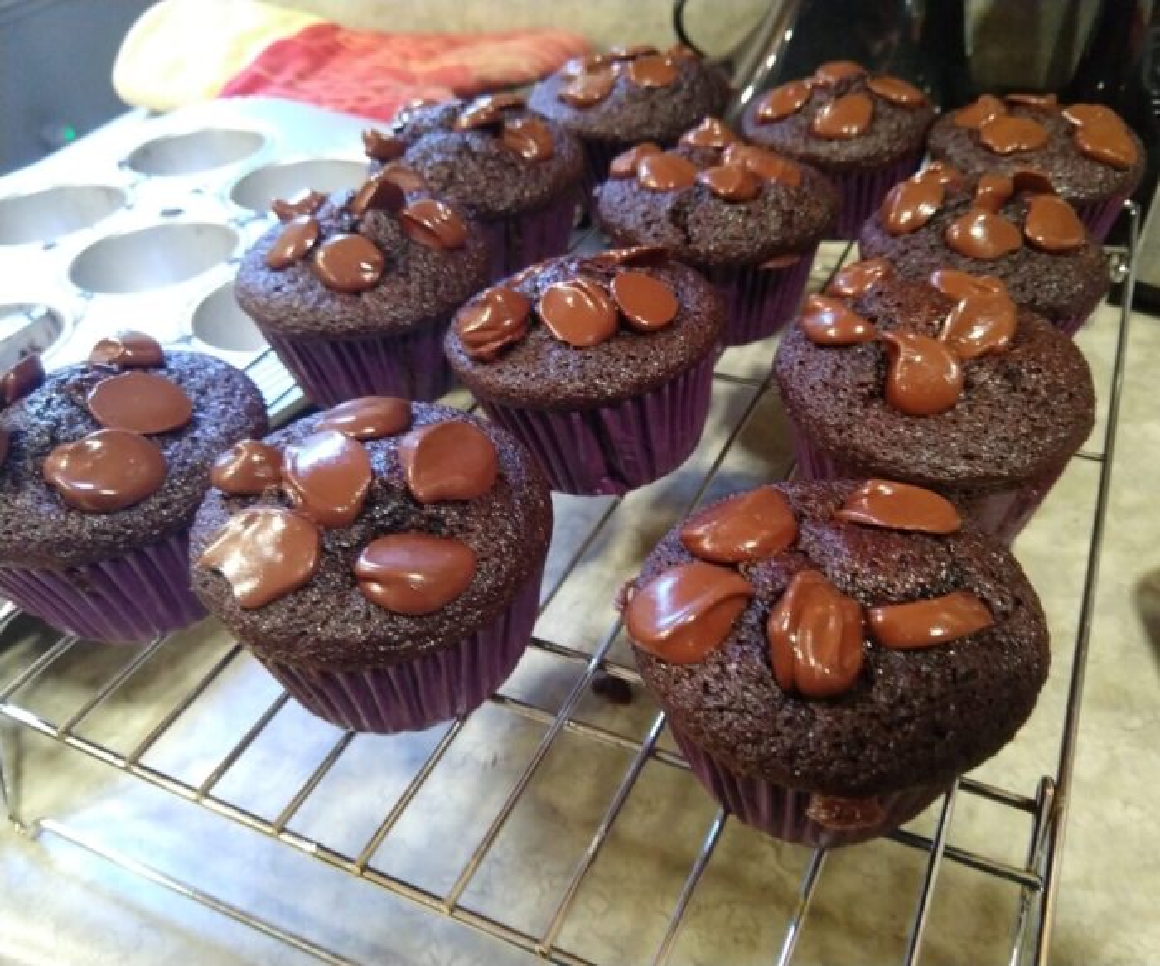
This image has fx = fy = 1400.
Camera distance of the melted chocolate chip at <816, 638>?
approx. 0.238 metres
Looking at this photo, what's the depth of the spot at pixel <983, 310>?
approx. 0.308 metres
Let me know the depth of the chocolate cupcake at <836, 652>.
approx. 0.237 metres
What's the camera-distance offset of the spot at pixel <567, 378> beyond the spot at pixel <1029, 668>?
approx. 0.071 metres
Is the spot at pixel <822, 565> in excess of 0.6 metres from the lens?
no
